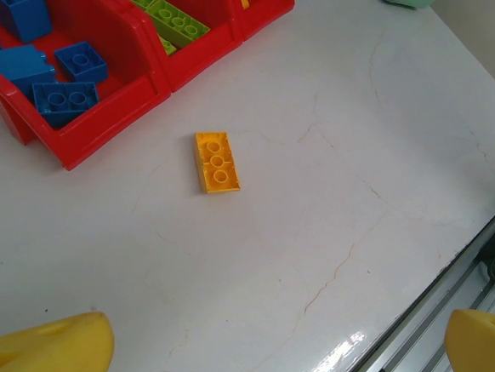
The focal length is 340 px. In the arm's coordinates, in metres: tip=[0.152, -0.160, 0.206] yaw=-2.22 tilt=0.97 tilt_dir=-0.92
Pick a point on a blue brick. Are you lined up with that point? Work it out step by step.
Blue brick: pixel (82, 64)
Where the gripper would land if lowered straight down: (188, 356)
Error right in the picture ≈ -0.126 m
Error up in the picture ≈ 0.247 m
Picture right, in the arm's axes = (cos(yaw), sin(yaw)) = (cos(-2.22), sin(-2.22)) = (-0.605, -0.797)
Picture up, in the arm's axes = (-sin(yaw), cos(yaw)) = (0.797, -0.605)
Move = error right × picture right + error up × picture up = -0.126 × (-0.605, -0.797) + 0.247 × (0.797, -0.605) = (0.273, -0.049) m
New position = tip + move = (0.152, -0.160) + (0.273, -0.049) = (0.425, -0.209) m
Length of the move = √(0.273² + (-0.049)²) = 0.277 m
Lined up (within 0.02 m)? 0.277 ≥ 0.02, so no
